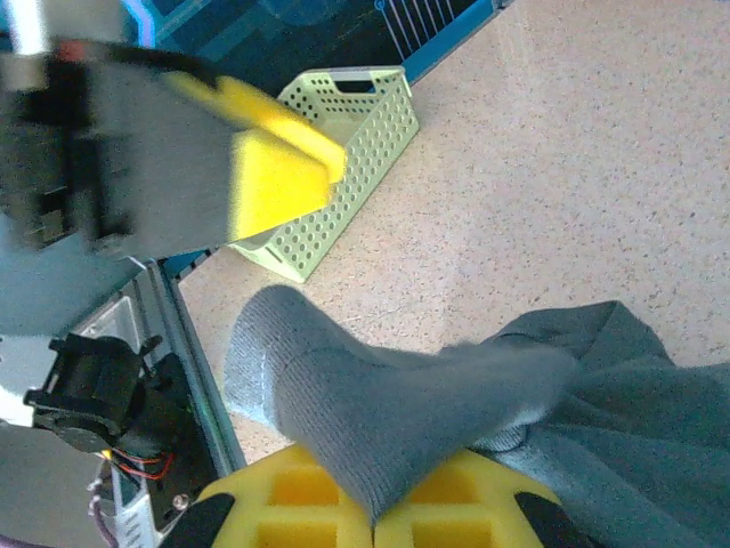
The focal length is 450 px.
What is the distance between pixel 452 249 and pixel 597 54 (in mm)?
309

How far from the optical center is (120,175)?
0.454 ft

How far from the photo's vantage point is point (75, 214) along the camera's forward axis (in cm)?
14.4

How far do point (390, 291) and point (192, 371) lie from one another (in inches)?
9.94

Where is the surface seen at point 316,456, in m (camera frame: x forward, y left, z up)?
(0.070, 0.008, -0.028)

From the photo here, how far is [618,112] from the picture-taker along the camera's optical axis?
1.506 ft

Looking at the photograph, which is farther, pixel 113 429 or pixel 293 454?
pixel 113 429

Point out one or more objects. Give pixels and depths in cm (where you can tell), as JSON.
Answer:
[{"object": "basket", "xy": [342, 136]}, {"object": "t-shirt", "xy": [387, 400], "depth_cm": 7.3}]

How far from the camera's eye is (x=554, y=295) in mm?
378

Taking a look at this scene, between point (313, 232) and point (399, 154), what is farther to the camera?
point (399, 154)

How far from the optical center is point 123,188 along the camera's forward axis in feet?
0.464

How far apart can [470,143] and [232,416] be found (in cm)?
40.8

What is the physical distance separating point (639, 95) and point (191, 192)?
1.631ft

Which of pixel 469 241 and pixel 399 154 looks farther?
pixel 399 154

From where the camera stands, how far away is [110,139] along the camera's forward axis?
0.132 m

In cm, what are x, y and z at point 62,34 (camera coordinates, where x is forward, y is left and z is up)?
(13.4, 9.2, 7.4)

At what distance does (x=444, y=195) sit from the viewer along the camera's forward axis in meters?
0.503

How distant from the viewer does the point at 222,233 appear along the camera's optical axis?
0.140 meters
